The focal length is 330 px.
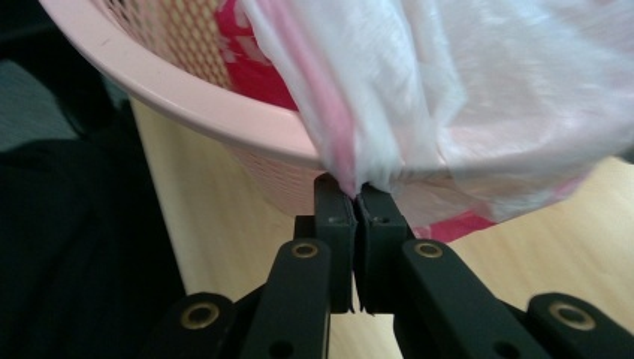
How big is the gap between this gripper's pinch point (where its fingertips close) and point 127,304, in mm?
294

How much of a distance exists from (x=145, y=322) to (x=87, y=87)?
38.9 centimetres

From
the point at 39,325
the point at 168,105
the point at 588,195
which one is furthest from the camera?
the point at 588,195

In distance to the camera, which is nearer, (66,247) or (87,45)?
(87,45)

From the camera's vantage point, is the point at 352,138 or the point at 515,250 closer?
the point at 352,138

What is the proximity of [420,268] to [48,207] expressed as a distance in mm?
388

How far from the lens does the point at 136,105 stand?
377 mm

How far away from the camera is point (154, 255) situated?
339mm

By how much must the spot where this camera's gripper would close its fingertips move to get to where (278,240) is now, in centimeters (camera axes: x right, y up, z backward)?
(-4.6, -5.2, -21.4)

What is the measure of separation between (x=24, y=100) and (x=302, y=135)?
4.710ft

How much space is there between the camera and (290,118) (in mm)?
96

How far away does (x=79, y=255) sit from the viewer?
31.1cm

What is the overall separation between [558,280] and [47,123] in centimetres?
139.9

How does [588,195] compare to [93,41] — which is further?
[588,195]

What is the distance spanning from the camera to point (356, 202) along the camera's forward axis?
0.094 metres

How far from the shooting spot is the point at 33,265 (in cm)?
29.1

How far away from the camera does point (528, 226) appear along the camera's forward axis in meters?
0.344

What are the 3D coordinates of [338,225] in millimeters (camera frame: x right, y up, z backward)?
(6, -11, -80)

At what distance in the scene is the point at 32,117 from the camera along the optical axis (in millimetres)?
1081

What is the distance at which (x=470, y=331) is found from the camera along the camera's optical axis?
0.049 metres

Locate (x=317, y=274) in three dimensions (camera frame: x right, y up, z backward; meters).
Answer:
(0.000, -0.019, -0.064)

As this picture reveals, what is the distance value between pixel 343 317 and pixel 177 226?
187 millimetres

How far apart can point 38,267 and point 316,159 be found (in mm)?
331

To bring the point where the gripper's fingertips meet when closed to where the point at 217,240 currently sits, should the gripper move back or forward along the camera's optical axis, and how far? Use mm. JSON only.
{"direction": "forward", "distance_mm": 212}

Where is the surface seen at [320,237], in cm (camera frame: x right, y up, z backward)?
(0.1, -1.4, -8.0)

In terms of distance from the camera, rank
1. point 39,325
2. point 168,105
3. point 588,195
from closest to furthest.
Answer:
point 168,105 < point 39,325 < point 588,195

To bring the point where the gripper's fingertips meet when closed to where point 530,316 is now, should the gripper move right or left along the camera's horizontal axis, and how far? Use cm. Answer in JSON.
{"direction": "right", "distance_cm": 3.0}
